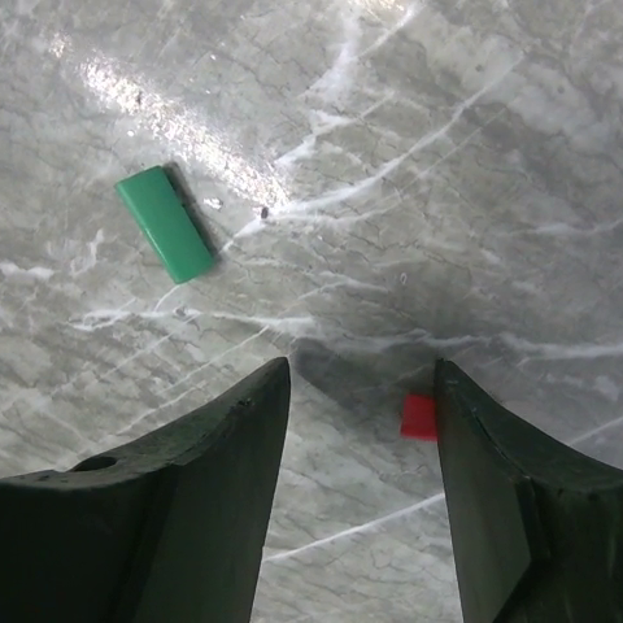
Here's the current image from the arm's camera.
Between saying the small red plastic cap at (421, 408) is on the photo's right and saying it is on the photo's left, which is accurate, the first or the second? The first.
If the camera pans steadily, which direction, right or left, keeps the small red plastic cap at (421, 408) in view the longest? Right.
